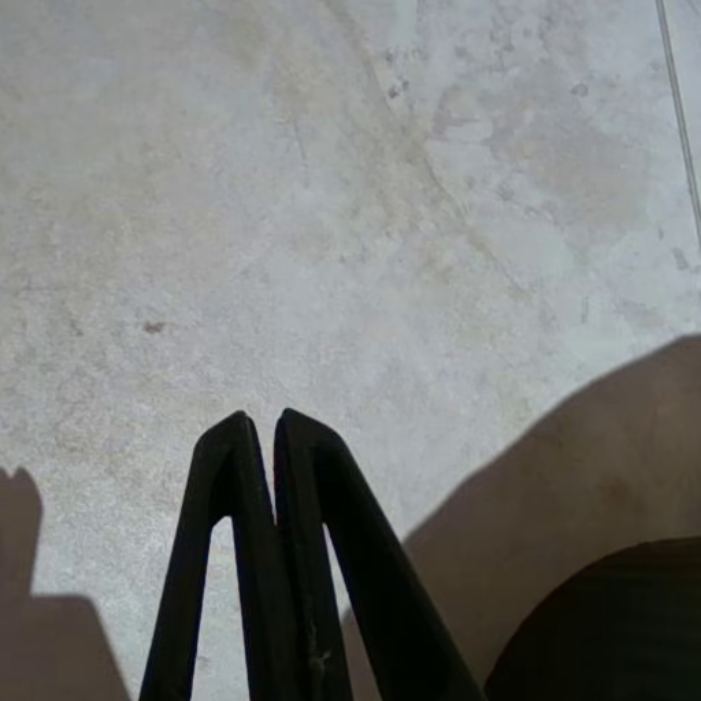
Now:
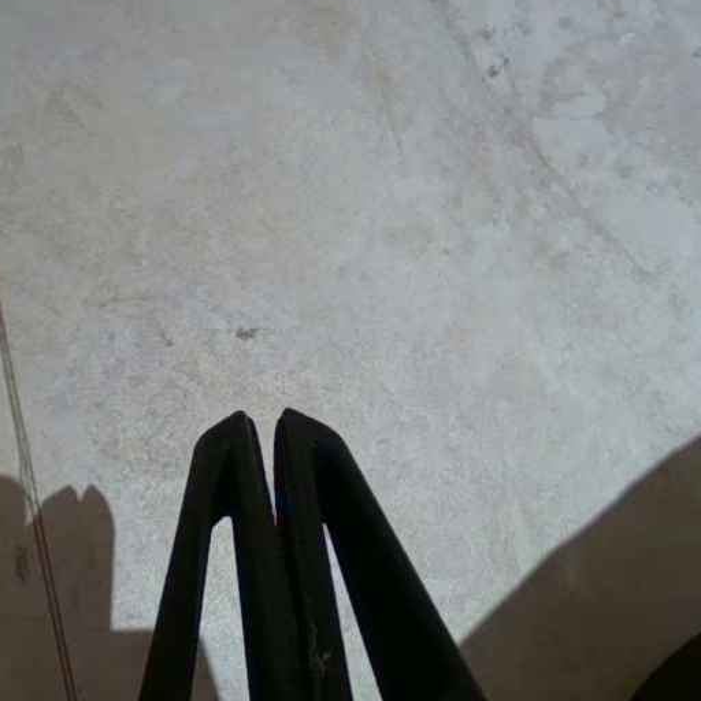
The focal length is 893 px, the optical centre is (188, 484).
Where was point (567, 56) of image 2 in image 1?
[460, 84]
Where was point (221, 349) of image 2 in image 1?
[128, 341]
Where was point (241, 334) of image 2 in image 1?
[149, 328]
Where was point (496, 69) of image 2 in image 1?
[396, 90]
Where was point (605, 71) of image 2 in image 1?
[494, 100]
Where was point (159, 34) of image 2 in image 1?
[80, 32]
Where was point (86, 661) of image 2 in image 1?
out of view
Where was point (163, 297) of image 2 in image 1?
[75, 289]
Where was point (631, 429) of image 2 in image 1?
[501, 432]
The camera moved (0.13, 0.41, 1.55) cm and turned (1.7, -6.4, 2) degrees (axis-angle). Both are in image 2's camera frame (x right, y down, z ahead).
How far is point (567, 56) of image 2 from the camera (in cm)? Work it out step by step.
Same point in image 1: (460, 84)
Lens distortion: small
Without the rotation = (460, 84) rotated by (-1.7, 6.4, -2) degrees = (554, 89)
Parallax in y = 89 − 56 = 33 px
Pixels from centre = 89 − 484 = -395 px
Depth = (focal length × move down − pixels from centre × move ahead) / parallax = (893 × 0.41 − (-395) × 1.55) / 33 = (366.13 − (-612.25)) / 33 = 978.38 / 33 = 29.6 cm
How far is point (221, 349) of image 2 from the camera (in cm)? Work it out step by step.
Same point in image 1: (128, 341)
Lens distortion: small
Without the rotation = (128, 341) rotated by (-1.7, 6.4, -2) degrees = (223, 369)
Parallax in y = 369 − 349 = 20 px
Pixels from centre = 369 − 484 = -115 px
Depth = (focal length × move down − pixels from centre × move ahead) / parallax = (893 × 0.41 − (-115) × 1.55) / 20 = (366.13 − (-178.25)) / 20 = 544.38 / 20 = 27.2 cm
